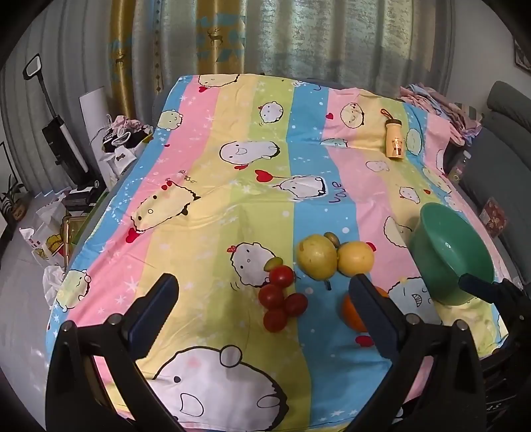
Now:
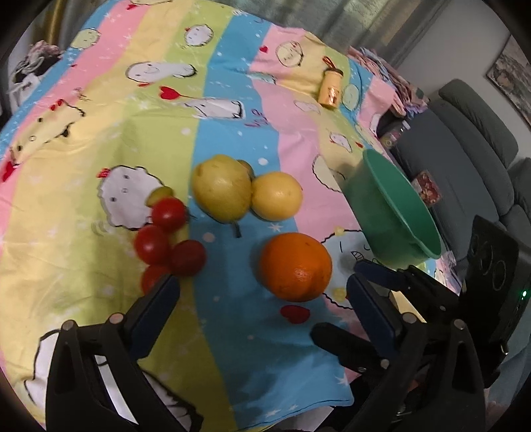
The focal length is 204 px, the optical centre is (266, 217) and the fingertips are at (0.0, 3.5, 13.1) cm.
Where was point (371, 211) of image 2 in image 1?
[427, 260]
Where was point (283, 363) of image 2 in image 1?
[353, 372]
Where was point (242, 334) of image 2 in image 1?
[327, 353]
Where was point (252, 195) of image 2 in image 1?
[338, 260]
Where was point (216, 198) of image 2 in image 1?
[313, 266]
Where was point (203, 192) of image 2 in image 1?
[305, 262]
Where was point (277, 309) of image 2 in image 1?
[353, 338]
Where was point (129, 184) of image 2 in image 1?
[251, 256]
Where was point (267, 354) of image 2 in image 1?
[344, 367]
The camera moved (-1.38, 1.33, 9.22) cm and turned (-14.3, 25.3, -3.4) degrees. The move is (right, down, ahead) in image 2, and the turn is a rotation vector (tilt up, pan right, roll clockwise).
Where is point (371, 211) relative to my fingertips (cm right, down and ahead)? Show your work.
Match in image 1: (427, 260)
Lens distortion: too large to triangulate
Estimated depth ≈ 22.7 cm
Right of the camera ≈ 12.9 cm
Down from the camera ≈ -0.7 cm
From the fingertips = (right, down, depth) - fingertips = (12.9, -0.7, 22.7) - (0.0, 3.5, 13.1) = (12.9, -4.2, 9.6) cm
If I closed now, would that point be between the fingertips? no
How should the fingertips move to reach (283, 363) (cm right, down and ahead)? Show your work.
Match in image 1: (353, 372)
Lens distortion: too large to triangulate
Estimated depth ≈ 12.2 cm
Right of the camera ≈ 1.3 cm
Down from the camera ≈ 10.7 cm
From the fingertips = (right, down, depth) - fingertips = (1.3, 10.7, 12.2) - (0.0, 3.5, 13.1) = (1.3, 7.2, -0.9) cm
If I closed now, would that point be between the fingertips? no
